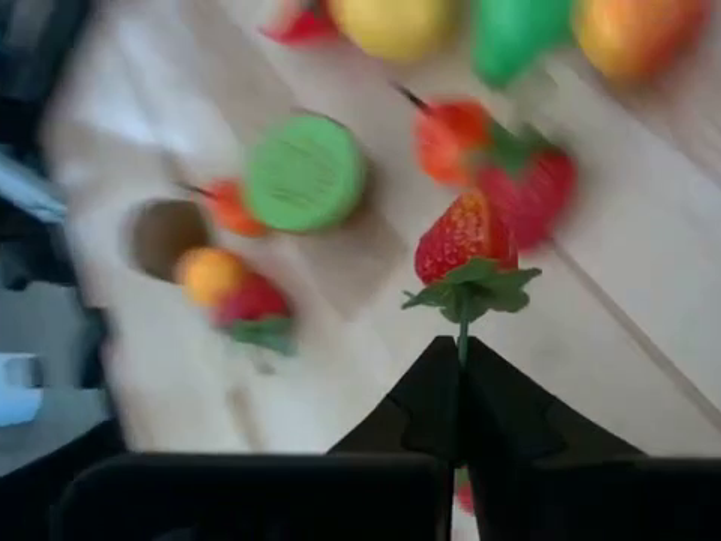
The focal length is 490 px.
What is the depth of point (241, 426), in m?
0.247
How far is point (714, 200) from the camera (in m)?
0.138
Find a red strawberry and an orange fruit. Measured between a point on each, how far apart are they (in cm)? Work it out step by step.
Red strawberry: pixel (527, 172), depth ≈ 14.2 cm
Orange fruit: pixel (211, 268), depth ≈ 23.4 cm
Difference in the image plane ≈ 13.3 cm
Depth difference = 23.4 - 14.2 = 9.2 cm
Total distance = √(difference in the image plane² + depth difference²) = √(13.3² + 9.2²) = 16.2 cm
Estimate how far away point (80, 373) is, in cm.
34.5
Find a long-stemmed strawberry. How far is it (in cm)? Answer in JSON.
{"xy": [475, 280], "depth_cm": 10.0}
